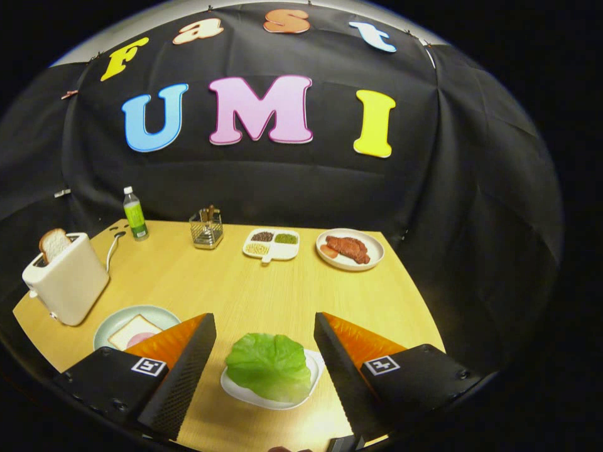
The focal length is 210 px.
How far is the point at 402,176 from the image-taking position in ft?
2.398

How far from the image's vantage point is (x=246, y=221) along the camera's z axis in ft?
2.524

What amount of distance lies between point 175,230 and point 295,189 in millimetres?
479

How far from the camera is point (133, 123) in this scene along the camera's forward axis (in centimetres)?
52.9

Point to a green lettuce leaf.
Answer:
(269, 366)

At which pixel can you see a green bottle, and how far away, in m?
(135, 215), 0.527 m

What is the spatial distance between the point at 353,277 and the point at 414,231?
0.544 meters

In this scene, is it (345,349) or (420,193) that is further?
(420,193)

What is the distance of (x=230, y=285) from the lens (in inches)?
16.81

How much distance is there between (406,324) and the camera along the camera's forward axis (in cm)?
33.0

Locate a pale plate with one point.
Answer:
[110,326]

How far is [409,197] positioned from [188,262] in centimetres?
85.3

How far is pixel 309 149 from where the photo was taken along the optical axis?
0.654 meters

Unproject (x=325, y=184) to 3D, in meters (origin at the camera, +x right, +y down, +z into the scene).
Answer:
(0.089, -0.167, 0.719)

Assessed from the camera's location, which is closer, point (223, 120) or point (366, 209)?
point (223, 120)

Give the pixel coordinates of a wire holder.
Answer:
(206, 230)

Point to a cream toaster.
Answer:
(70,282)

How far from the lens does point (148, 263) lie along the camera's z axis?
0.455 metres

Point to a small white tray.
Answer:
(239,390)

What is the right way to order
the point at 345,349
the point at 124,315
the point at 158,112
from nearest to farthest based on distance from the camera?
the point at 345,349 → the point at 124,315 → the point at 158,112

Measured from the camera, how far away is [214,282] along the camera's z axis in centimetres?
42.8

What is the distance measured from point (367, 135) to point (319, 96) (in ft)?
0.748

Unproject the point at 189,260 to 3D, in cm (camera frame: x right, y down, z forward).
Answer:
(-30.7, 10.8, 50.1)
